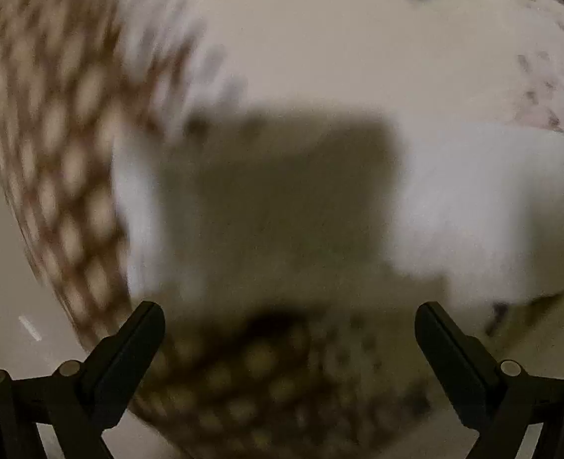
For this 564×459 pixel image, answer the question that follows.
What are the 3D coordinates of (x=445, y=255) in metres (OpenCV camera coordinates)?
(0.085, 0.015, 0.141)

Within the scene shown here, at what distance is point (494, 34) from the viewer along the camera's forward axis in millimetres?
127

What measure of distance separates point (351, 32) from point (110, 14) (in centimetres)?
12.0

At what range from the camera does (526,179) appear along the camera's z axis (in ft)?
0.449

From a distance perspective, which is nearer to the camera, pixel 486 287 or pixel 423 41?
pixel 423 41

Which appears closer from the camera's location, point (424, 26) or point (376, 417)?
point (424, 26)

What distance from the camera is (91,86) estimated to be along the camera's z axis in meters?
0.107

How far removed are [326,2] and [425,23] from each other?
0.056m

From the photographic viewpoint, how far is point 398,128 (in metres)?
0.128

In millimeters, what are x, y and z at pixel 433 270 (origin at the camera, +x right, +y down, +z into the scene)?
(77, 22, 141)

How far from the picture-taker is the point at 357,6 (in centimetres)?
11.7

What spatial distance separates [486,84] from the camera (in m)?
0.131

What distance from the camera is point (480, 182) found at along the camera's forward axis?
134 millimetres

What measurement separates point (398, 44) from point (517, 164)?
0.098 metres

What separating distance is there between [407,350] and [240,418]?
10.0 cm

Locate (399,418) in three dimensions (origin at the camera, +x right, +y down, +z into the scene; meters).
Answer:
(0.076, 0.125, 0.160)

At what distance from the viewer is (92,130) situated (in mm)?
110

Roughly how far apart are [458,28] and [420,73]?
5.0cm

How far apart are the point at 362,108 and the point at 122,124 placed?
10.6 centimetres

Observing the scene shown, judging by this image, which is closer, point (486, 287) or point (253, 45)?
point (253, 45)

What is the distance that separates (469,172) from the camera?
0.133m
